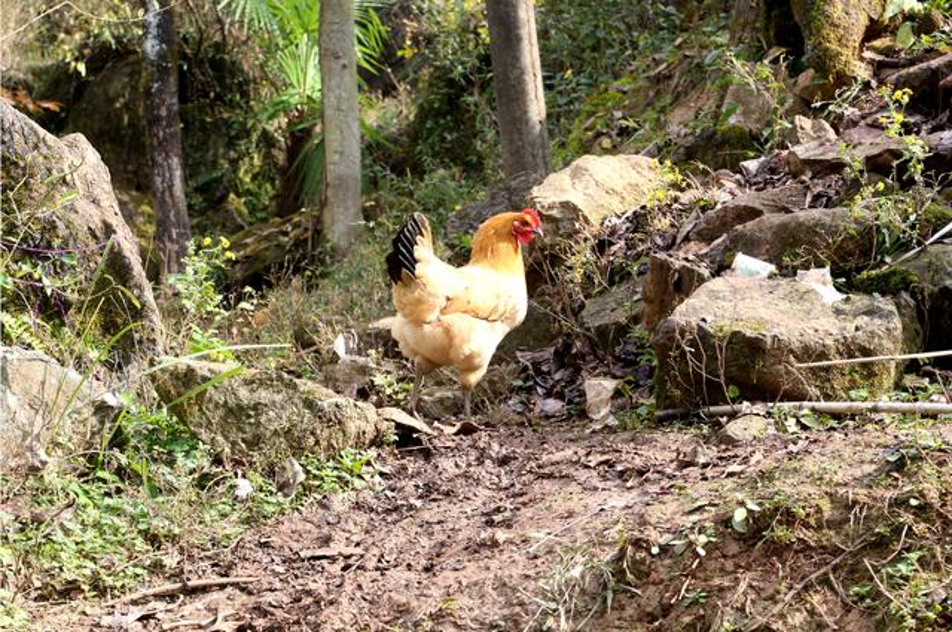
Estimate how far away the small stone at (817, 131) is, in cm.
820.3
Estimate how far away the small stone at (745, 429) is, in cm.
535.2
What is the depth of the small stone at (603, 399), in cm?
655.5
